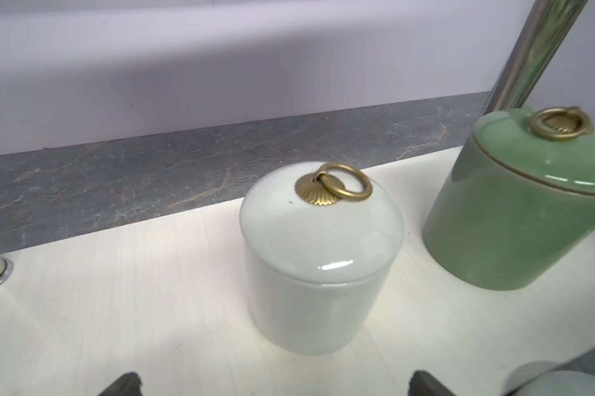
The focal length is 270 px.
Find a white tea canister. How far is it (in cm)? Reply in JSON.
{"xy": [320, 218], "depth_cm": 11.5}
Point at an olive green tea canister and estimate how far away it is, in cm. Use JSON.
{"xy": [544, 173], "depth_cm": 13.4}
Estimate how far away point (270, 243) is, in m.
0.112
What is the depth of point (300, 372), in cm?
15.3
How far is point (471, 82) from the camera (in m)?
0.620
